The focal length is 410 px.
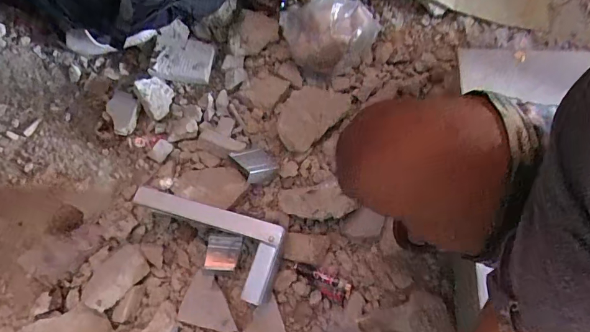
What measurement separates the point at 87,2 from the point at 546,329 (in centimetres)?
83.7

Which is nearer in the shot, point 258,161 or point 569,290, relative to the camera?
point 569,290

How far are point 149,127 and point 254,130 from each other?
24.8 cm

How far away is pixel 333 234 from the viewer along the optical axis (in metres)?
0.792

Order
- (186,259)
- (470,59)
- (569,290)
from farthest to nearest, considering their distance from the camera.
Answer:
(186,259)
(470,59)
(569,290)

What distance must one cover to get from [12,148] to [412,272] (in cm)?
92.9

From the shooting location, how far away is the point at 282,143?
33.76 inches

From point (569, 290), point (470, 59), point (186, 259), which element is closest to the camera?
point (569, 290)

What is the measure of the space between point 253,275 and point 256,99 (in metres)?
0.387

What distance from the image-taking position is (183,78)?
3.188ft

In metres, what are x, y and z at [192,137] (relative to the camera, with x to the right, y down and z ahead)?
(-0.225, -0.063, 0.897)

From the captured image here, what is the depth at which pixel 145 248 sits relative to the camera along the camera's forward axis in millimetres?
802

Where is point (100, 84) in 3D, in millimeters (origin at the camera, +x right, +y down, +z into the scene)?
(-477, -201, 1002)

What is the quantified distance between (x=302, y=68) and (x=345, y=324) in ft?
1.756

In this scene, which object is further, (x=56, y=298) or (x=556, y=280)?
(x=56, y=298)

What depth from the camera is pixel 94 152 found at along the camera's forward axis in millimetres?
925

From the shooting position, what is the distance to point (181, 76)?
3.180 feet

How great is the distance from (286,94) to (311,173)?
18.6cm

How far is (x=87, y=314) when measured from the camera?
30.03 inches

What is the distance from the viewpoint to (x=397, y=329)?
2.332 ft

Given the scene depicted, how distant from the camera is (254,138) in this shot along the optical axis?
2.880 feet

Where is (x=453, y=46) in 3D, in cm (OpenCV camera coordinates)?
(34.8, -26.2, 89.8)

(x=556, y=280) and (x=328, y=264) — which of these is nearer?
(x=556, y=280)
